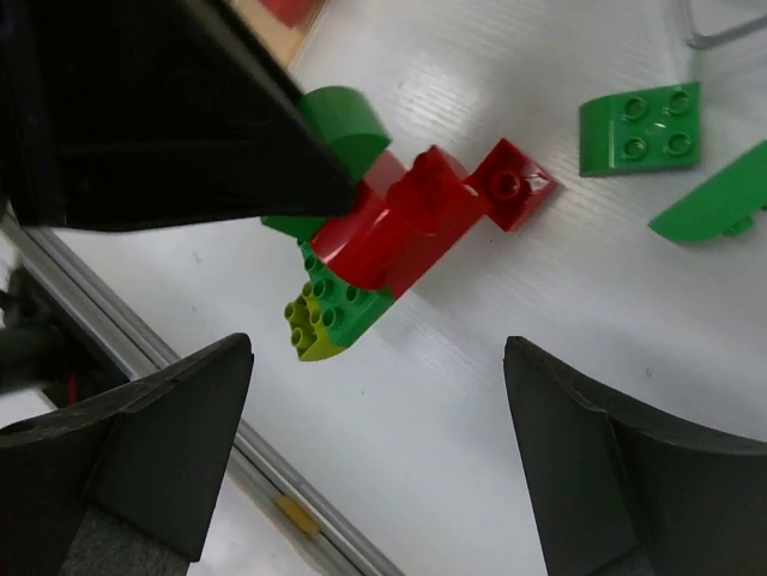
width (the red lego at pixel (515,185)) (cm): 3.3
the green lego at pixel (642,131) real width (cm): 3.2
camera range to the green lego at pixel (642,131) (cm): 19.3
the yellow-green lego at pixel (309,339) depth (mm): 214
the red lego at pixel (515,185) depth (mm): 220
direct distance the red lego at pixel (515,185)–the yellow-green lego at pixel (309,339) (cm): 11.9
